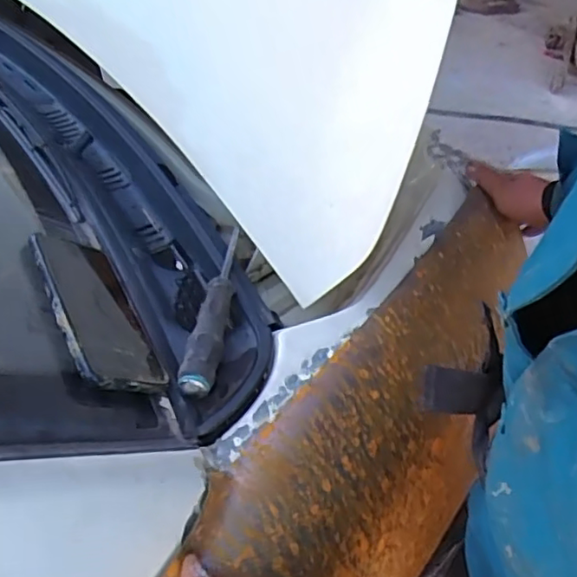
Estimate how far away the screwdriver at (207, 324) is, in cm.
53.4
